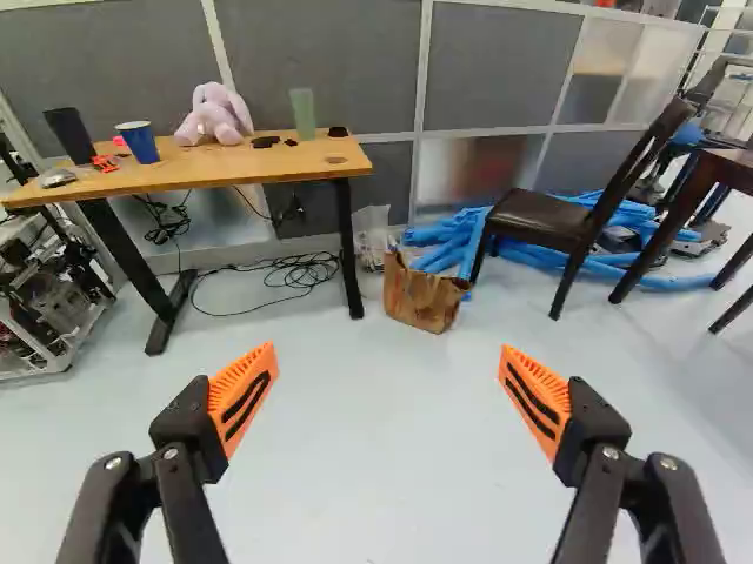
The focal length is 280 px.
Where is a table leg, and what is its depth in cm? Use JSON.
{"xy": [357, 293], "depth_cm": 139.6}
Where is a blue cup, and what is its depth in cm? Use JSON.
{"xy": [137, 134], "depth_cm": 83.0}
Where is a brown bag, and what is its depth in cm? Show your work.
Position in the image: (421, 300)
Opposite edges: (383, 280), (457, 311)
Apparent size = √((457 − 383)² + (311 − 280)²) = 80 px
Actual size ≈ 35.0 cm
Depth = focal length × actual size ÷ apparent size = 280 × 35.0 ÷ 80 = 122.5 cm
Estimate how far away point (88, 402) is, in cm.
99.1
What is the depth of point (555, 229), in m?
1.16
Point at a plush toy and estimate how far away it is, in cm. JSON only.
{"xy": [220, 114], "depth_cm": 104.4}
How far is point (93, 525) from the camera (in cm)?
8.0
